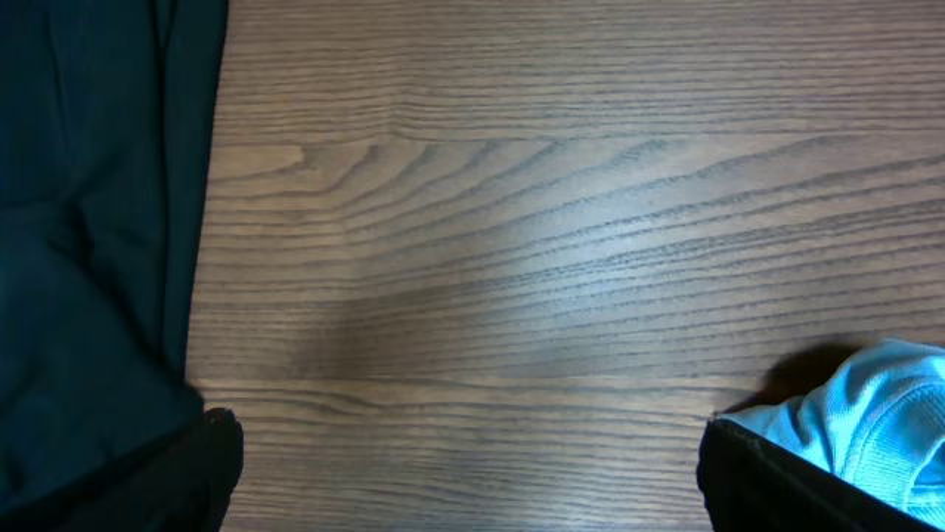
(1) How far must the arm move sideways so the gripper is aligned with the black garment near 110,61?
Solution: Left by 18.9 cm.
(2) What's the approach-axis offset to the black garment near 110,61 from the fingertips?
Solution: 19.7 cm.
